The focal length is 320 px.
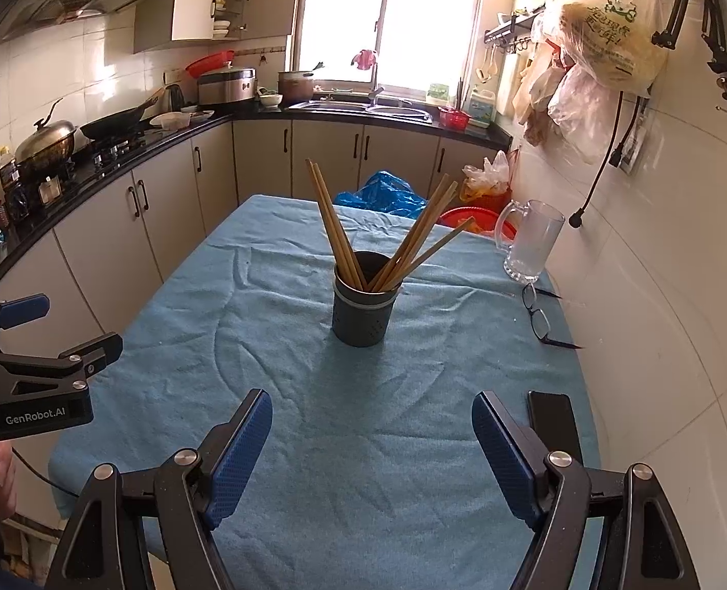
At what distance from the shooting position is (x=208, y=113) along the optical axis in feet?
4.048

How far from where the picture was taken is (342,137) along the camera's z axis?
140.6 centimetres

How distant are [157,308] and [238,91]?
143.8cm

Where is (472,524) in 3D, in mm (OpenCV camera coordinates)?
(110, 233, 241)

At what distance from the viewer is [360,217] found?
67.0cm

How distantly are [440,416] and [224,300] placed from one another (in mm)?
344

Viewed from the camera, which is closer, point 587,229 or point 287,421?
point 287,421

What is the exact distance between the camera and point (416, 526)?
24.1cm

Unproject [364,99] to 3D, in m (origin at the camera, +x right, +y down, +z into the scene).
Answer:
(0.000, -1.220, 1.681)

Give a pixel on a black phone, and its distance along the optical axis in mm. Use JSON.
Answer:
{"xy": [554, 422], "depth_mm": 330}

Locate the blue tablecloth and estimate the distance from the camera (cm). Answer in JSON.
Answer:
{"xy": [326, 391], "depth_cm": 35.3}

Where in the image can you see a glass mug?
[531,243]

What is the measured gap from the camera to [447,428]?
0.330m

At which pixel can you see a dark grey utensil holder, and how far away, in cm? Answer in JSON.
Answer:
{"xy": [363, 309], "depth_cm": 35.7}

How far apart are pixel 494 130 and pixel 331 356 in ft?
5.458

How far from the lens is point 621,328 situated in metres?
0.453

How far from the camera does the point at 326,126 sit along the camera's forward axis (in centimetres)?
138.1

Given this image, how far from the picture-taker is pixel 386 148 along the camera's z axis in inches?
55.59

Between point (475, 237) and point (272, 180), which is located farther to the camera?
point (272, 180)

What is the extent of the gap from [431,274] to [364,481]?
366mm

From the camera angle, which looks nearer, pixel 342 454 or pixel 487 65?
pixel 342 454
